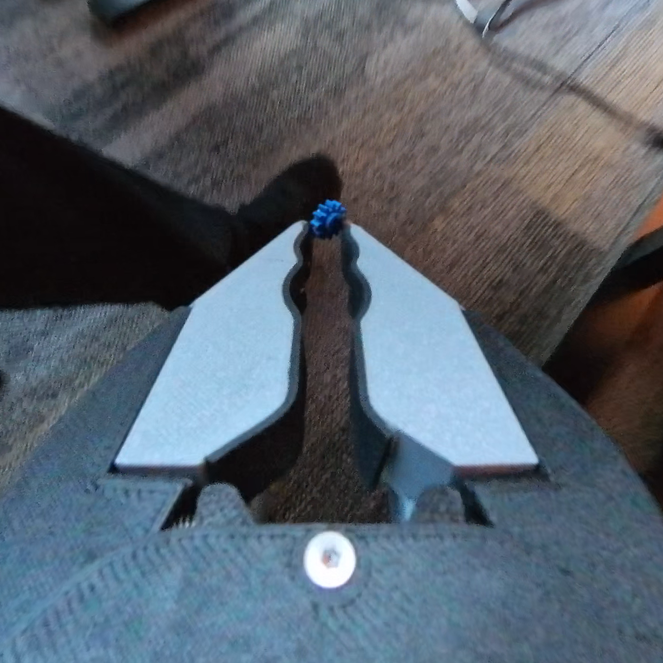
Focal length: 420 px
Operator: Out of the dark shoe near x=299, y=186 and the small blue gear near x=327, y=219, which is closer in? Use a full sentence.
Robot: For the dark shoe near x=299, y=186 versus the small blue gear near x=327, y=219, closer to the camera is the small blue gear.
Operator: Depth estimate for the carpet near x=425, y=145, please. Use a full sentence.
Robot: The camera sees the carpet near x=425, y=145 at a depth of 73.3 cm.
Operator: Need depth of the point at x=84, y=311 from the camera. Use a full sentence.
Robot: The point at x=84, y=311 lies at roughly 63.4 cm from the camera.
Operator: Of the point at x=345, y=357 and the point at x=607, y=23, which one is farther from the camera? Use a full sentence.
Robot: Seen from the camera, of the point at x=607, y=23 and the point at x=345, y=357 the further one is the point at x=607, y=23.
